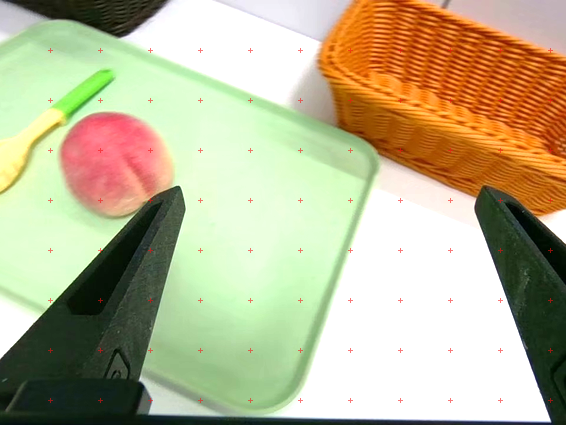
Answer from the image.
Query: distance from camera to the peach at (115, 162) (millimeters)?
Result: 249 millimeters.
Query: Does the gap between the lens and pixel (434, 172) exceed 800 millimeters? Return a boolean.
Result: False
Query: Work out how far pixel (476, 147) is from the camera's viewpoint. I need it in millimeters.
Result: 304 millimeters.
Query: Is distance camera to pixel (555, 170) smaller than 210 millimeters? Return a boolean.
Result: False
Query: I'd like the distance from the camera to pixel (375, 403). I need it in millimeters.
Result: 247 millimeters.
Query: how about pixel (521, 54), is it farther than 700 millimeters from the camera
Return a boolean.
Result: False
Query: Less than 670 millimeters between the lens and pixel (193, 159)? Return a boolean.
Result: True
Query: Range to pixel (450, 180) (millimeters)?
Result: 370 millimeters.
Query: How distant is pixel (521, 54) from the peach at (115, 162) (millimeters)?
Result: 419 millimeters.
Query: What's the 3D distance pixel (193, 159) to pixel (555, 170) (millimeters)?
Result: 295 millimeters.
